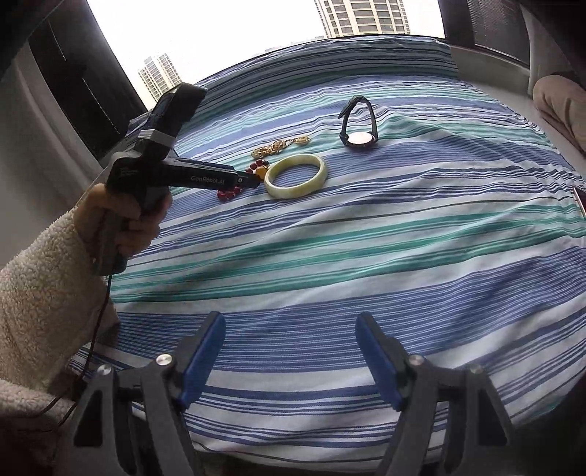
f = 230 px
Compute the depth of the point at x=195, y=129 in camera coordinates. 0.590 m
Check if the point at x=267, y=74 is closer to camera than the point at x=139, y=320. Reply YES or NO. NO
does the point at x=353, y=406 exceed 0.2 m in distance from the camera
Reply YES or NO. NO
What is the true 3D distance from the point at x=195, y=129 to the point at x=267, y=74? 0.280 m
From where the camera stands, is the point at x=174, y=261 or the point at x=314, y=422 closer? the point at x=314, y=422
